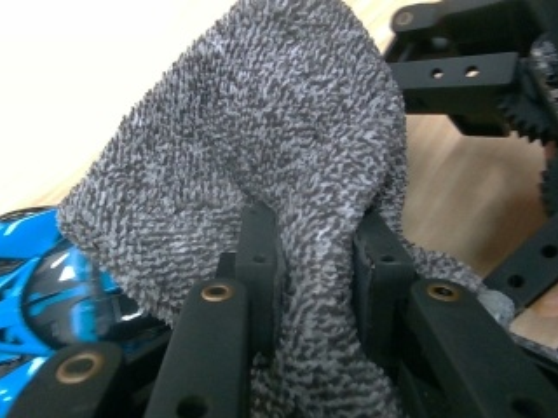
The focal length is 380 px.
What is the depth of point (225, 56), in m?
0.097
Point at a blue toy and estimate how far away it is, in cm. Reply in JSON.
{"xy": [13, 305], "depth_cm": 12.0}
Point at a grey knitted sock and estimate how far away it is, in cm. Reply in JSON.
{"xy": [267, 157], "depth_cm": 9.4}
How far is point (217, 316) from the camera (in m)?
0.063
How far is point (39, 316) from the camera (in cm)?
11.8
